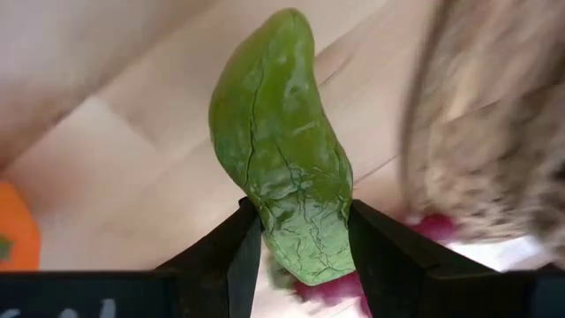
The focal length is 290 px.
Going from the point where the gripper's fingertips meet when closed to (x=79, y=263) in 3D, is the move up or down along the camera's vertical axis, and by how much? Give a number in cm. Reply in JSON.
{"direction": "down", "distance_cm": 4.1}

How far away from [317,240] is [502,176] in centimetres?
18.2

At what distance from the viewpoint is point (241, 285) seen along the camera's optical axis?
0.071 m

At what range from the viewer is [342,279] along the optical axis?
17.8cm

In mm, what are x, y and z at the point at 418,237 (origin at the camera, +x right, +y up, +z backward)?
(36, -20, -74)

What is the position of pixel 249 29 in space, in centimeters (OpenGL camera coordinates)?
(-1.3, 5.3, -11.6)

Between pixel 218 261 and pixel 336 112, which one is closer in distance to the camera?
pixel 218 261

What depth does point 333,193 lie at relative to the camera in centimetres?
9.5

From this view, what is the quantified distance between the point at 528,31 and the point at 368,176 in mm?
111

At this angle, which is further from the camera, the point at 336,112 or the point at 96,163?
the point at 336,112

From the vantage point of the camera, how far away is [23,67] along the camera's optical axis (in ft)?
0.336

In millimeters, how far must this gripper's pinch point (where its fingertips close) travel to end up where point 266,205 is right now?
22

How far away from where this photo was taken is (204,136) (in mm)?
139

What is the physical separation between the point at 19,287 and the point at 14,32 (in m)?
0.103

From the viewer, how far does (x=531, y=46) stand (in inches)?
5.88

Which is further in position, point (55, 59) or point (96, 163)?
point (96, 163)

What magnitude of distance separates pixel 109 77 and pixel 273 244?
0.091m

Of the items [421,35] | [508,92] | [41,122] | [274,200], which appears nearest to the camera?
[274,200]

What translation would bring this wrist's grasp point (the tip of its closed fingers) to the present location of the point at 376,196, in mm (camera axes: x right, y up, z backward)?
(59, -7, -97)

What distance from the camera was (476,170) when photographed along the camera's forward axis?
201 millimetres

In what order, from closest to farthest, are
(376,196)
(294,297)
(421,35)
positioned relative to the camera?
(421,35)
(376,196)
(294,297)

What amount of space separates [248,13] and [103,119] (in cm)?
7.5

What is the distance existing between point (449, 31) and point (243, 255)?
14.0 centimetres

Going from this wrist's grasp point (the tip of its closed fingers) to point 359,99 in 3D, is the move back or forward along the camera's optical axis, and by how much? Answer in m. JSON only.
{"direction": "forward", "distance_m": 0.043}

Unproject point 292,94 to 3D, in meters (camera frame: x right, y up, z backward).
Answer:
(0.003, 0.018, -0.079)

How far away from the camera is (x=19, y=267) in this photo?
113 mm

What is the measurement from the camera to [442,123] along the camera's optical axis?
0.165m
